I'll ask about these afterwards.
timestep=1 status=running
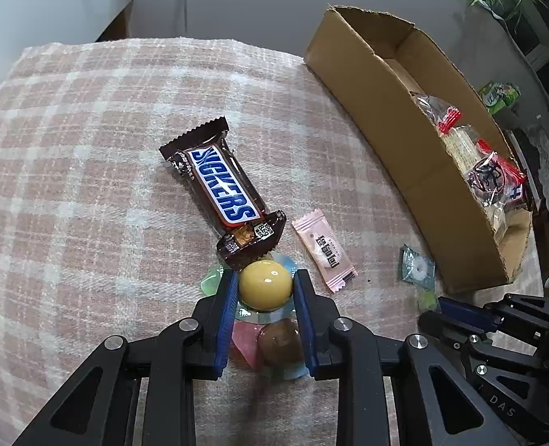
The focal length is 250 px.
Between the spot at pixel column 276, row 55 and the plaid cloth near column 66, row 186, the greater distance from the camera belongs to the spot at pixel column 276, row 55.
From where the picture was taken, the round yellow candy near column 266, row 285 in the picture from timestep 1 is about 0.12 metres away.
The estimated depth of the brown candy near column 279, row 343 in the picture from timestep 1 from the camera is 0.11 metres.
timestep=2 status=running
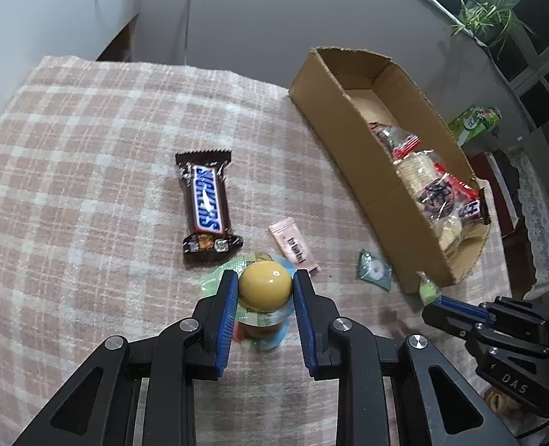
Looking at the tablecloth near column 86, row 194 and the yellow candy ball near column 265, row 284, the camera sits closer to the yellow candy ball.
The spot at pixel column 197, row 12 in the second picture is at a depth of 0.43 metres.
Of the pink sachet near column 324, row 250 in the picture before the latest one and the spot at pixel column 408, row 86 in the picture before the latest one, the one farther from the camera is the spot at pixel column 408, row 86 in the picture before the latest one.
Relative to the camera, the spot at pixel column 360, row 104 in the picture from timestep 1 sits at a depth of 0.17 metres.
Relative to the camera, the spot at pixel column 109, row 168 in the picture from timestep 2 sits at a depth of 0.16 metres.
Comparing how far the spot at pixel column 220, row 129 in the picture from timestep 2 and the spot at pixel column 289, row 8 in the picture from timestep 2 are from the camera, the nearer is the spot at pixel column 220, row 129 in the picture from timestep 2.
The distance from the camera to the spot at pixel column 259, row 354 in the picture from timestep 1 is 0.12 metres.
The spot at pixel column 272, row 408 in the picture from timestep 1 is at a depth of 0.11 metres.
